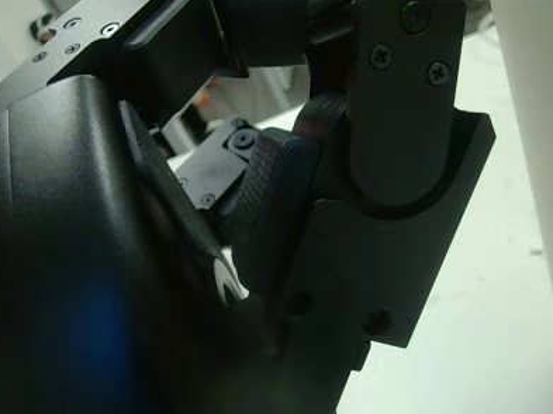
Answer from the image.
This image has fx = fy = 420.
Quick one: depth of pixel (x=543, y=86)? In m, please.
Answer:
0.101 m.
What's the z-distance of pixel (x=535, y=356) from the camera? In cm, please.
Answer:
19.7 cm.
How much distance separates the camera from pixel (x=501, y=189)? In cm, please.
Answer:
29.1 cm.
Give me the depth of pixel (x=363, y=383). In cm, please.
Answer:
22.4 cm.
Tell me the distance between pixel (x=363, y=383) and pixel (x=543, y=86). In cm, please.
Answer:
17.2 cm.
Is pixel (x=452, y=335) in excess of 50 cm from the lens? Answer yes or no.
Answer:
No.
